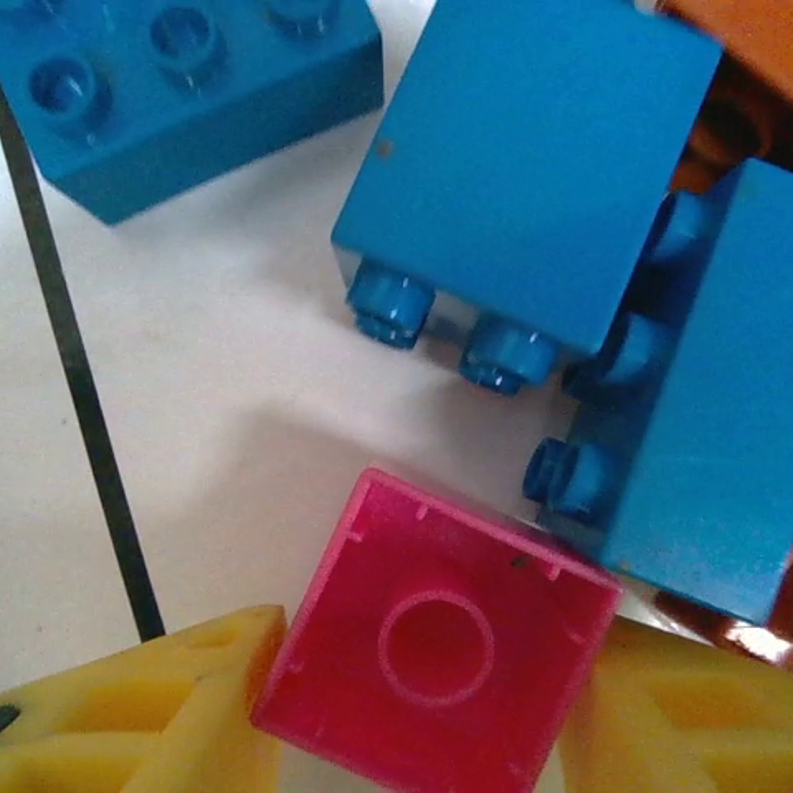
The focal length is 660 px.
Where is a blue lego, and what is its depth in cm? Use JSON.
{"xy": [139, 98], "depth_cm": 8.2}
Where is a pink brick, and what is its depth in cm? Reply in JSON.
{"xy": [433, 664], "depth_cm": 7.3}
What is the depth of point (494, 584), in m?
0.08
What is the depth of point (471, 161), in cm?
7.2
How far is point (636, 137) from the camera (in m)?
0.07
